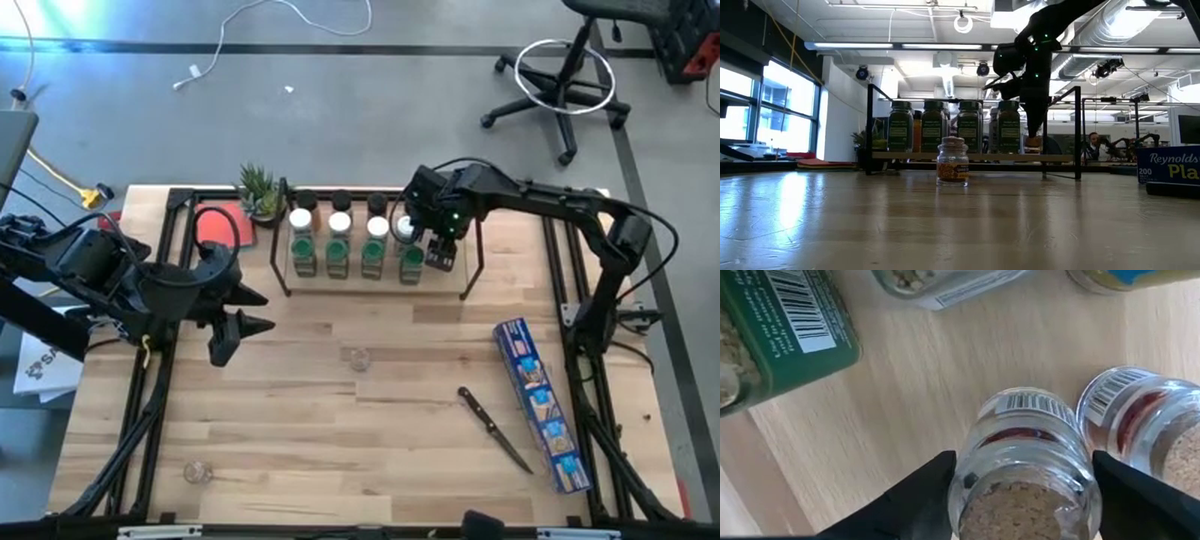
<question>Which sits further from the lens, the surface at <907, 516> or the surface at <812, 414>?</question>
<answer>surface at <812, 414></answer>
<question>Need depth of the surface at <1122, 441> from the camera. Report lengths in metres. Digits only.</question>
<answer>0.106</answer>
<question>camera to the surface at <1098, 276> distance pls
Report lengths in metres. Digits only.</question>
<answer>0.112</answer>
